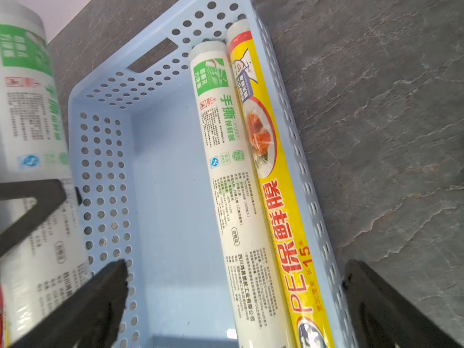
Operator: Compute the lateral displacement of the whitish roll seen at (230,175) from the center of the fingertips. Reply in plain English.
Robot: For the fingers to line up with the whitish roll seen at (230,175), the hand should shift 0.3 centimetres left.
Operator: How far is the yellow roll seen at (278,211) in front of your fingers, counting only the gripper's forward direction? Reply in plain English.
Robot: The remaining forward travel before the fingers are even with the yellow roll seen at (278,211) is 8.3 centimetres.
Operator: For the next grasp on the yellow roll seen at (278,211), shift left or shift right? Reply in plain English.
Robot: To bring the tool in line with the yellow roll seen at (278,211), nudge it right.
Operator: Determine the axial distance between the fingertips and the whitish roll seen at (230,175). Reply in plain English.
Robot: The approach-axis offset between the TCP and the whitish roll seen at (230,175) is 11.1 centimetres.
